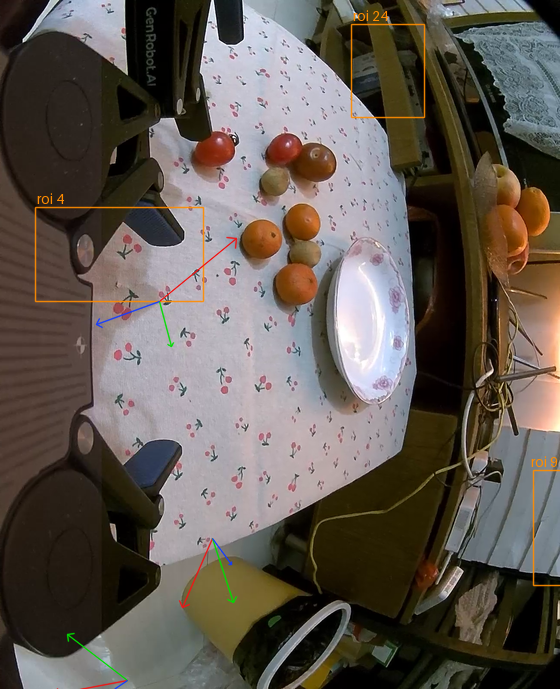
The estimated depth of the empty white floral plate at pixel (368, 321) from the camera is 36.5 cm.
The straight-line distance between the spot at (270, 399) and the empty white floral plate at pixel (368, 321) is 17.6 cm.
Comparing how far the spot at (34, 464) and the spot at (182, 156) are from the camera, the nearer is the spot at (34, 464).
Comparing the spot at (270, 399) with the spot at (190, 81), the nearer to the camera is the spot at (190, 81).
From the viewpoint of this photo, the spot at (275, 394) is 26.7 cm away.
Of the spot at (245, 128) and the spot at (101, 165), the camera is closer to the spot at (101, 165).
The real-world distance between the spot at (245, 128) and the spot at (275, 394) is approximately 23.7 cm.
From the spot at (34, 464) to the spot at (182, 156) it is 22.4 cm.
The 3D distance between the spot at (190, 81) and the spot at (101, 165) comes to 9.7 cm.
